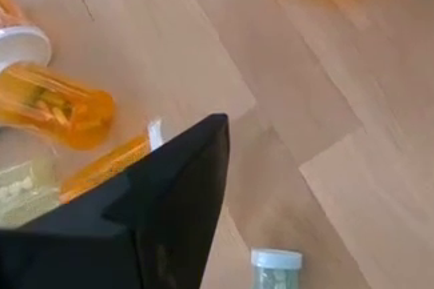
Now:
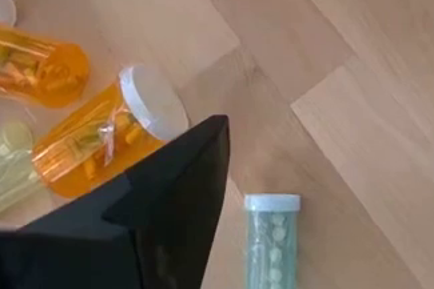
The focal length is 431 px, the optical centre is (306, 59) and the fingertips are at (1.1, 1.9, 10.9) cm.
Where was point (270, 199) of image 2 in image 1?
[275, 256]
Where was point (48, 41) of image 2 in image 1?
[82, 87]
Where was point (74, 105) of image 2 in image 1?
[100, 149]
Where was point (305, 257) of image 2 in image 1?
out of view
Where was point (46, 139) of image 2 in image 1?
[73, 180]
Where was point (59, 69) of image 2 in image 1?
[88, 113]
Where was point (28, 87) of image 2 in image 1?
[56, 126]
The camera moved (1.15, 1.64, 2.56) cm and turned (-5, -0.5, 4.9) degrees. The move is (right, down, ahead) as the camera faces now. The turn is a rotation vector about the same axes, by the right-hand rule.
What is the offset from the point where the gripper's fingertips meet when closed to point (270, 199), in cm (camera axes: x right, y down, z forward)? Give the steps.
In image 1: (275, 256)
Lens distortion: small
Corrected for the turn = (275, 256) rotated by (5, 0.5, -4.9) degrees = (295, 214)
Disparity in x = 295 - 270 = 25 px
Pixels from centre = 295 - 306 = -11 px
Depth = (focal length * move right - pixels from centre * move ahead) / disparity = (431 * 1.15 - (-11) * 2.56) / 25 = (495.65 - (-28.16)) / 25 = 523.81 / 25 = 21.0 cm
Right of the camera = (x - centre x) * depth / focal length = (270 - 306) * 21.0 / 431 = -1.8 cm
Down from the camera = (y - centre y) * depth / focal length = (199 - 59) * 21.0 / 431 = 6.8 cm
Offset = (right, down, depth) - fingertips = (-1.8, 6.8, 21.0) - (1.1, 1.9, 10.9) = (-2.9, 4.9, 10.1) cm
Would closing now pinch that exact spot? no
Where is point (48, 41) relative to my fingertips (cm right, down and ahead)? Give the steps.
In image 1: (82, 87)
Lens distortion: small
Corrected for the turn = (82, 87) rotated by (5, 0.5, -4.9) degrees = (89, 68)
Disparity in x = 89 - 48 = 41 px
Pixels from centre = 89 - 306 = -217 px
Depth = (focal length * move right - pixels from centre * move ahead) / disparity = (431 * 1.15 - (-217) * 2.56) / 41 = (495.65 - (-555.52)) / 41 = 1051.17 / 41 = 25.6 cm
Right of the camera ~ -15.5 cm
Down from the camera ~ -1.0 cm
Offset = (right, down, depth) - fingertips = (-15.5, -1.0, 25.6) - (1.1, 1.9, 10.9) = (-16.6, -2.9, 14.7) cm
Would closing now pinch that exact spot? no
